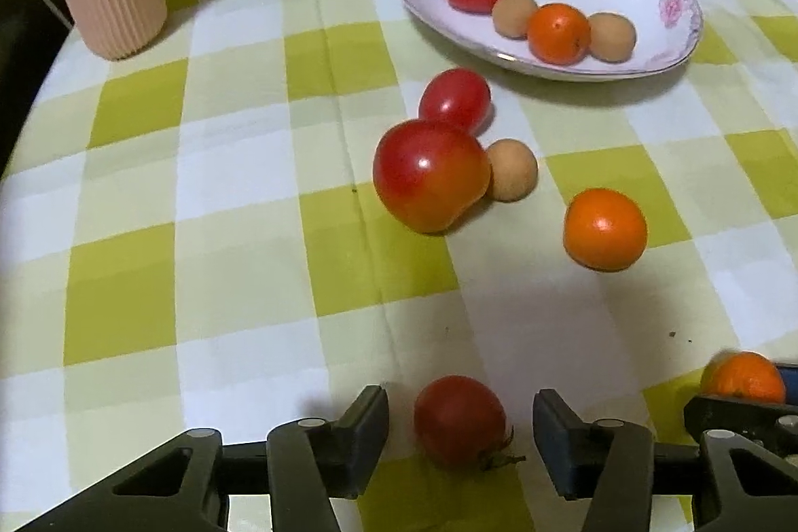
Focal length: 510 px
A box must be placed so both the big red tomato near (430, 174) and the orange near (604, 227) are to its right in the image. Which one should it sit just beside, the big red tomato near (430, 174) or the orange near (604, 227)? the big red tomato
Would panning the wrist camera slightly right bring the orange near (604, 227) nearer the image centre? yes
